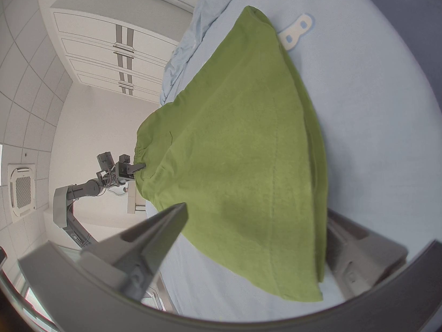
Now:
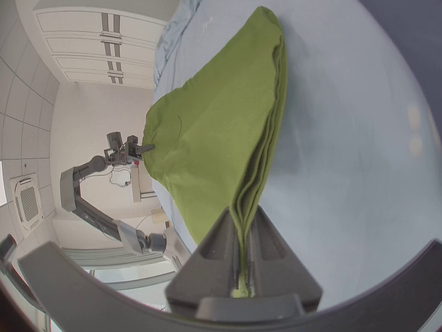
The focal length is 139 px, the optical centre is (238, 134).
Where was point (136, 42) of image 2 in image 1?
[148, 58]
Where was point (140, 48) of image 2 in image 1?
[151, 65]
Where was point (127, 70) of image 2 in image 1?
[138, 83]
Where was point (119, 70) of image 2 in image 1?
[130, 82]
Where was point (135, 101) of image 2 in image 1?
[143, 114]
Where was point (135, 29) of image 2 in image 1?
[148, 46]
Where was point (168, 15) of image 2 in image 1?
[182, 36]
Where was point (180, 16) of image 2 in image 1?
[187, 42]
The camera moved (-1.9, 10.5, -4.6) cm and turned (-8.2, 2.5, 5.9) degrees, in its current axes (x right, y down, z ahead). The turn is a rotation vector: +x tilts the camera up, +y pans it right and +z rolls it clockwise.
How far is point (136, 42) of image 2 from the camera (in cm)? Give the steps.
In image 1: (148, 58)
Lens distortion: too large to triangulate
Depth by eye ~ 109.7 cm
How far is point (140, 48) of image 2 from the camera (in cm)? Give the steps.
In image 1: (151, 65)
Lens distortion: too large to triangulate
Depth by eye ~ 121.0 cm
